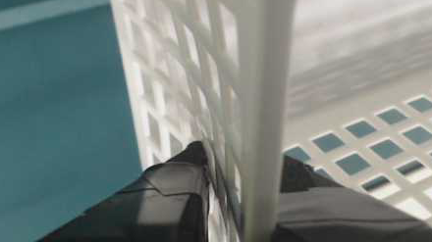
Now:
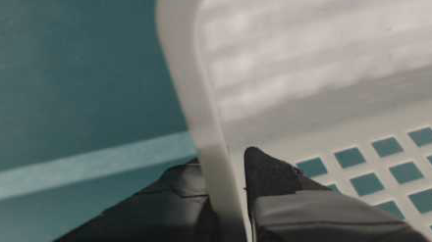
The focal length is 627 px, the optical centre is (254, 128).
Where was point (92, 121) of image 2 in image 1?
out of view
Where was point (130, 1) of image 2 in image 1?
out of view
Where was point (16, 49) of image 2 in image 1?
out of view
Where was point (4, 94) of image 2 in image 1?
out of view
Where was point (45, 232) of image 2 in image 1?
out of view
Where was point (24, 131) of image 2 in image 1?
out of view
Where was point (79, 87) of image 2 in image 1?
out of view
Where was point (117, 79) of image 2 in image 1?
out of view
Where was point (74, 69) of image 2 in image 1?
out of view
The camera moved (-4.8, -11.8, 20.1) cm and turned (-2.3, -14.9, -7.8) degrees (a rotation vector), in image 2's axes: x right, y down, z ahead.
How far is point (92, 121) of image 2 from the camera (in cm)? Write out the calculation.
In image 1: out of view, so can't triangulate
Depth ≈ 26.2 cm
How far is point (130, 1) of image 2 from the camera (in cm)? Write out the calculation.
In image 1: out of view, so can't triangulate
Depth ≈ 24.5 cm
